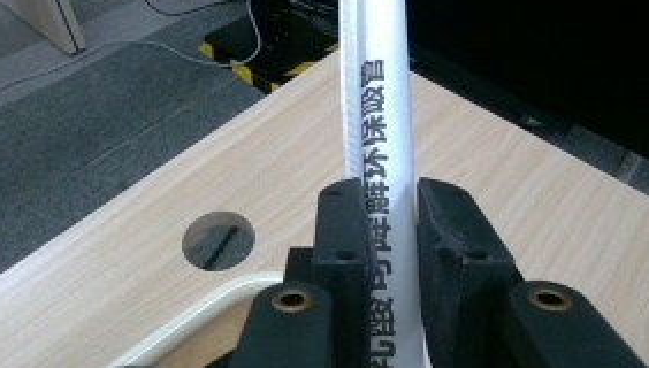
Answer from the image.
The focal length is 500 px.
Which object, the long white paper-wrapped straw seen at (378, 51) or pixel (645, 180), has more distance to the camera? Pixel (645, 180).
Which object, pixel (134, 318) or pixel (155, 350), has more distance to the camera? Pixel (134, 318).
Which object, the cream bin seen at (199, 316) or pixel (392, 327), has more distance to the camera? The cream bin seen at (199, 316).
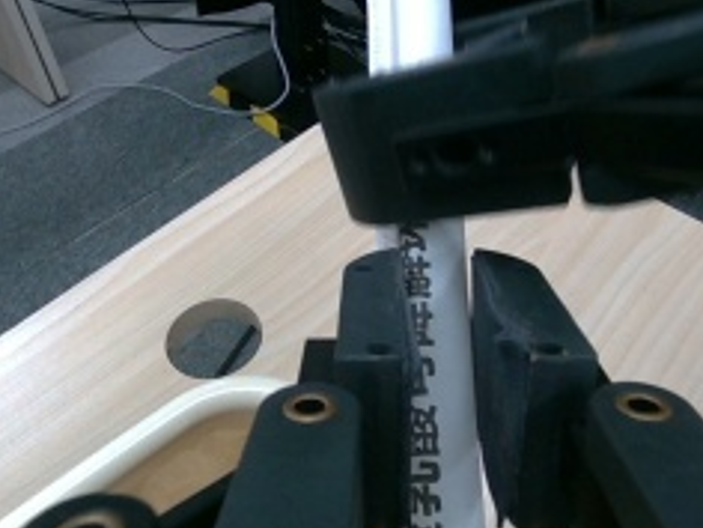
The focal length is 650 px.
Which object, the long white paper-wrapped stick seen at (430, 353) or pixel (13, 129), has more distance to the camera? Pixel (13, 129).
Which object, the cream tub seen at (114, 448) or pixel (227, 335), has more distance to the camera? Pixel (227, 335).
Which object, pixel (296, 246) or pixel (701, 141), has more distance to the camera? Pixel (296, 246).
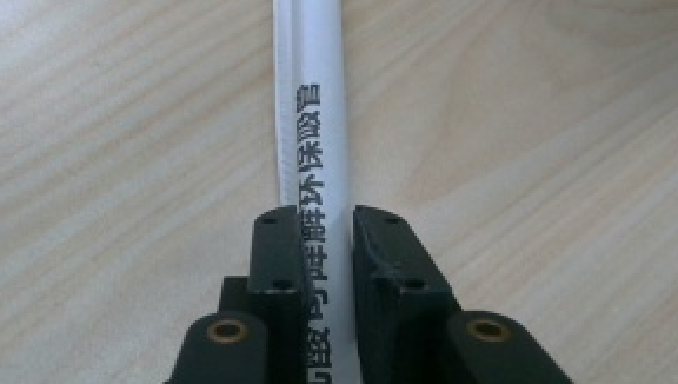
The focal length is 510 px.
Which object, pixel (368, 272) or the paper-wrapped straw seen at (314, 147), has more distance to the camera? The paper-wrapped straw seen at (314, 147).
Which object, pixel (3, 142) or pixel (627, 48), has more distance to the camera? Pixel (627, 48).
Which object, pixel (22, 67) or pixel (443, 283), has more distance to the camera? Pixel (22, 67).
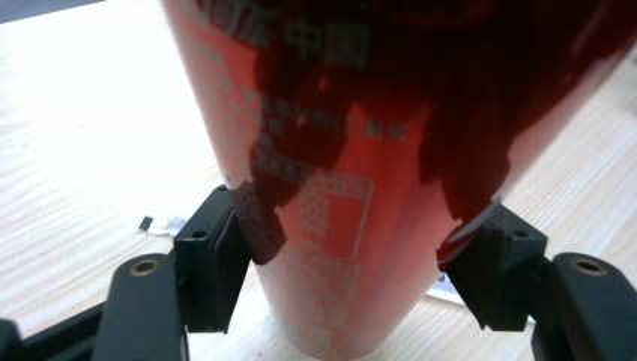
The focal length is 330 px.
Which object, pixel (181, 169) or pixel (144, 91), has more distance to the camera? Pixel (144, 91).
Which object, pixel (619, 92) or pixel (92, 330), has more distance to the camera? Pixel (619, 92).
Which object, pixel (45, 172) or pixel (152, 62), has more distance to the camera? Pixel (152, 62).
